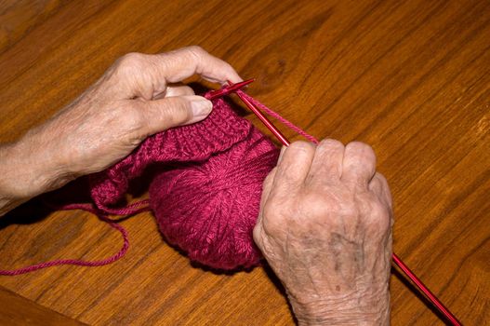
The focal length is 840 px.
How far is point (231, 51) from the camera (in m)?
0.659
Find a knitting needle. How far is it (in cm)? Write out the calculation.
Location: (228, 89)
Endpoints: (205, 97), (254, 79)
Apparent span = √((254 − 205)² + (97 − 79)²) = 52 px
Actual span ≈ 3.5 cm
Distance = focal length × actual span / apparent span = 840 × 3.5 / 52 = 56.5 cm
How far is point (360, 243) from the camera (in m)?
0.521
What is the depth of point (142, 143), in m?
0.561
